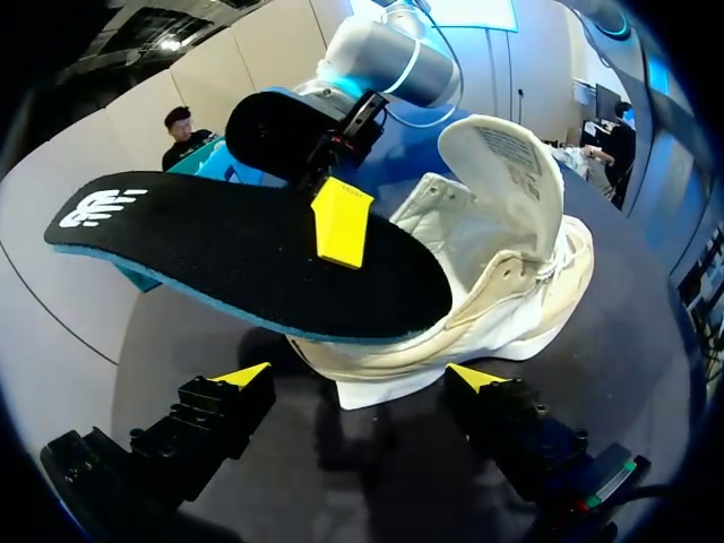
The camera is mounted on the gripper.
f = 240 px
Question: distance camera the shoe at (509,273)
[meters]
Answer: 0.099

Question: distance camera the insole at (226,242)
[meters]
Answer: 0.079

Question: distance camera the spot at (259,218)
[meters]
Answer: 0.093

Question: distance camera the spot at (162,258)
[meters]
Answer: 0.062

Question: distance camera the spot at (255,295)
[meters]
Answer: 0.074

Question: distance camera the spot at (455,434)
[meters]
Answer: 0.139

